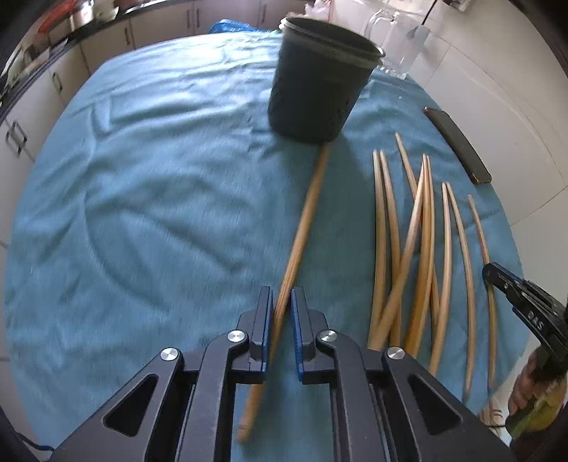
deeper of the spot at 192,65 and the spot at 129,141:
The spot at 192,65.
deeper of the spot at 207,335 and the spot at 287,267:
The spot at 287,267.
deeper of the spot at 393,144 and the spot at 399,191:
The spot at 393,144.
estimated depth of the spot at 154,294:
0.117 m.
